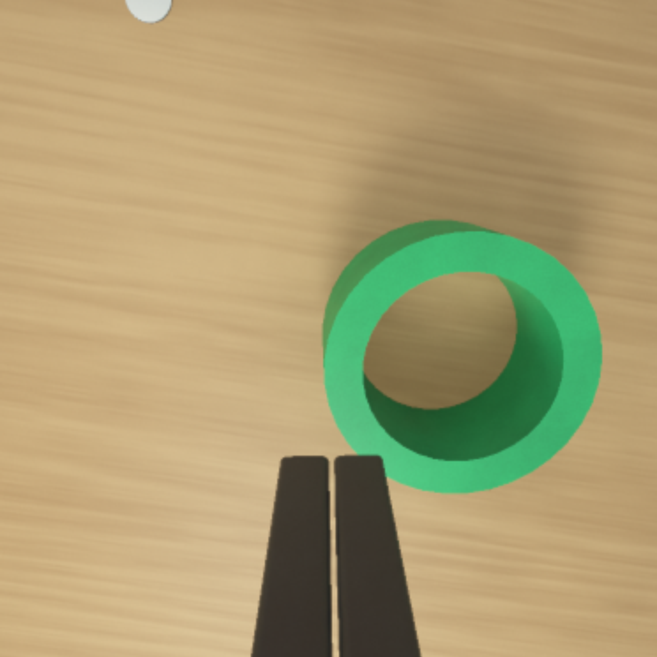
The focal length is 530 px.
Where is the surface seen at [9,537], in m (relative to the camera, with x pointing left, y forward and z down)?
(0.163, 0.274, 0.106)

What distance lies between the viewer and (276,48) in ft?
0.69

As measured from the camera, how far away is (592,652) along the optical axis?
11.94 inches

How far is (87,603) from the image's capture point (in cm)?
28.6

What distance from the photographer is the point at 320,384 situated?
0.25 m

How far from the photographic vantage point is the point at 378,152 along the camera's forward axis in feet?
0.73

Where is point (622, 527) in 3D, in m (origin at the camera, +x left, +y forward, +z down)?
(-0.151, 0.281, 0.101)

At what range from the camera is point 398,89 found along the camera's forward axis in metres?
0.22

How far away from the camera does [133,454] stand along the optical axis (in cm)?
26.2

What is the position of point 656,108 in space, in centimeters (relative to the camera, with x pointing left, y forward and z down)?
(-13.8, 22.2, -9.3)

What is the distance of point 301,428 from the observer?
26.0 centimetres

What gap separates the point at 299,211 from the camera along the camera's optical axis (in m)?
0.23
